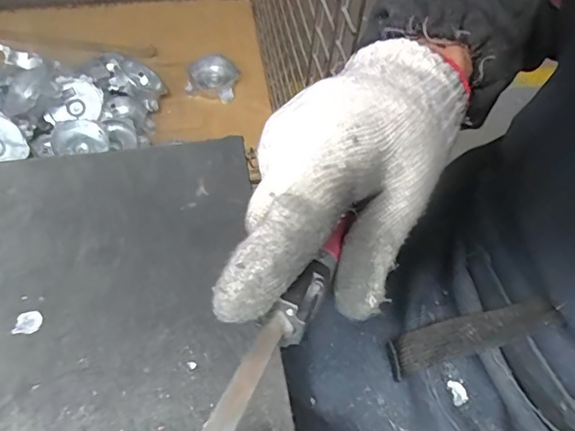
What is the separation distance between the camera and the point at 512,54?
30.2 cm

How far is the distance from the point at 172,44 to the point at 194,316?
4.420 ft

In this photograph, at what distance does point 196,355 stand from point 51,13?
4.644 feet

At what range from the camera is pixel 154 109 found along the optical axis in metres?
1.273

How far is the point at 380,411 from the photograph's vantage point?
0.337 metres

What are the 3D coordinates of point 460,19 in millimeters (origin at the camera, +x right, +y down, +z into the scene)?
(100, -114, 301)

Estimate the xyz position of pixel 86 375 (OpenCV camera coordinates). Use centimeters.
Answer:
(-12.0, 9.6, 29.5)

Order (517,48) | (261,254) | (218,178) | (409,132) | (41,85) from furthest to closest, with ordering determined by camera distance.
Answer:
(41,85) > (218,178) > (517,48) > (409,132) > (261,254)

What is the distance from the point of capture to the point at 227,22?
158.9 centimetres

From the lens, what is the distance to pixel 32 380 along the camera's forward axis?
0.291 meters

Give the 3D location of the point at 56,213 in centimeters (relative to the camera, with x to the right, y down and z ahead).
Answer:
(-16.7, -0.1, 35.6)

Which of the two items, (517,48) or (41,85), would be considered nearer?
(517,48)

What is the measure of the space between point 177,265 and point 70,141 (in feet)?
3.016

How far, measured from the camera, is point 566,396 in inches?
11.61

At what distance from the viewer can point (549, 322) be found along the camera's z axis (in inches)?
11.60

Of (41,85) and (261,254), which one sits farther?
(41,85)

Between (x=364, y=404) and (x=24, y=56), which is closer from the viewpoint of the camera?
(x=364, y=404)

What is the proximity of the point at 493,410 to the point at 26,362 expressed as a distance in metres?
0.293

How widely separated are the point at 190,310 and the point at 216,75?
3.753 feet

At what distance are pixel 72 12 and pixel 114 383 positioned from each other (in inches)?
57.11

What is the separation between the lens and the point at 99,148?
117.3 centimetres

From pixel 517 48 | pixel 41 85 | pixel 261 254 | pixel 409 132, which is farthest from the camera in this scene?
pixel 41 85

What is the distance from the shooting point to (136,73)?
1286mm
